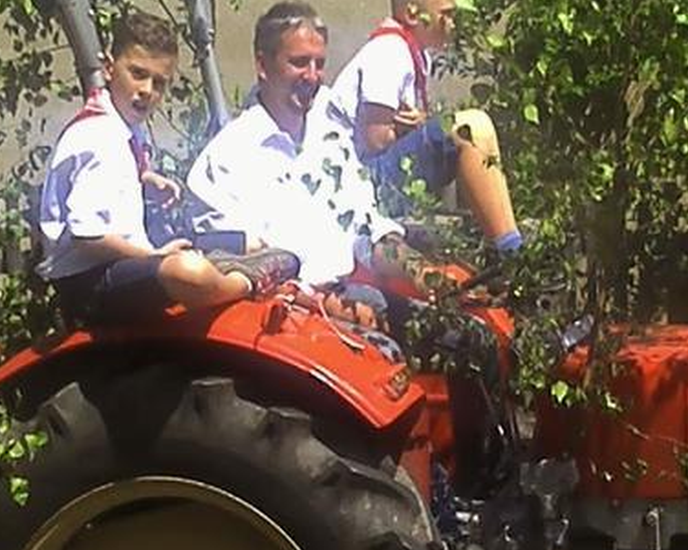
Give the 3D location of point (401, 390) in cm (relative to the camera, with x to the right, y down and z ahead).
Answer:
(12, 24, 429)

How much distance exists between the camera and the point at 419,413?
4474mm

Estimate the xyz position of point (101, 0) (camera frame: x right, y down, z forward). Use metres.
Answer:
(-0.58, -0.66, 4.94)

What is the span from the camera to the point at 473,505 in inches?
180

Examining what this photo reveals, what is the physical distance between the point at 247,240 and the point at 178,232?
0.26m

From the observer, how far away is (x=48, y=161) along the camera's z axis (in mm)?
4819

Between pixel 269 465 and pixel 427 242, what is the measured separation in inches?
26.3

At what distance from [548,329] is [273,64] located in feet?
3.36

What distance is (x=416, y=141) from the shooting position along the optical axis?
4.68m

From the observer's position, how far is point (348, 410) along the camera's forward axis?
13.9 ft

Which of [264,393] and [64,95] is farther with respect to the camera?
[64,95]

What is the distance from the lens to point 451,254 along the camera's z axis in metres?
4.55

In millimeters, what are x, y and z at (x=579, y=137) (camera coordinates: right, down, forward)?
(506, -295, 4391)

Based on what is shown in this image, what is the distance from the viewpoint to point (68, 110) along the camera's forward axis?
5154 mm

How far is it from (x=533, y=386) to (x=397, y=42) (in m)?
1.10

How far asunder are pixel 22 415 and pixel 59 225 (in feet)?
1.33

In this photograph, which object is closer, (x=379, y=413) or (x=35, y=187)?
(x=379, y=413)

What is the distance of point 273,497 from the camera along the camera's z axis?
13.8 feet

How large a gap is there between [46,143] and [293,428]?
128cm

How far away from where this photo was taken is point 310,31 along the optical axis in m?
4.92
